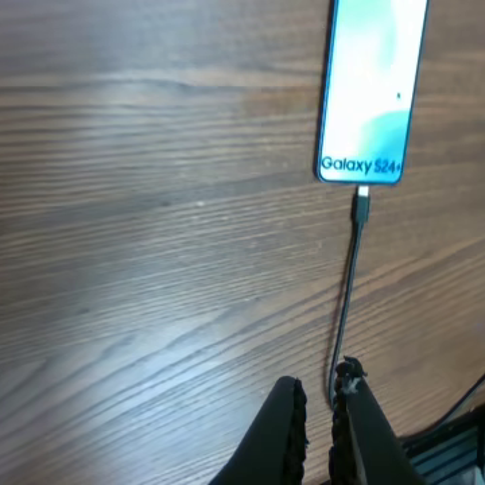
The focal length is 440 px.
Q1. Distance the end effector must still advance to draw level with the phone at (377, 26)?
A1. Around 26.6 centimetres to go.

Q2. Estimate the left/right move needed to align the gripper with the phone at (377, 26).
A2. It comes to 5.0 centimetres to the right.

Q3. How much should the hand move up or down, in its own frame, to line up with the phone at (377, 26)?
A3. Should be 7.5 centimetres up.

